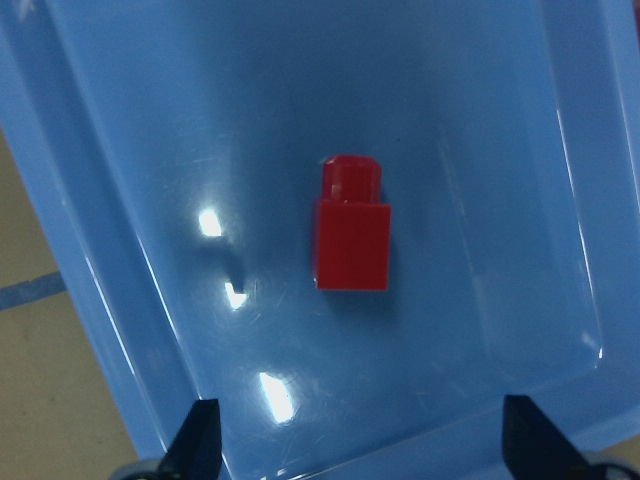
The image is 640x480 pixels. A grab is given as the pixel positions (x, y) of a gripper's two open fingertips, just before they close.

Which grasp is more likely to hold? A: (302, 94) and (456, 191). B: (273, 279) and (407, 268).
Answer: B

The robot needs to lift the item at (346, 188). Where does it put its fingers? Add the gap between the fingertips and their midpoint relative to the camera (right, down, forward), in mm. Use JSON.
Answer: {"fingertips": [[288, 215], [400, 221]], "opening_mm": 54, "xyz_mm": [11, -11, 219]}

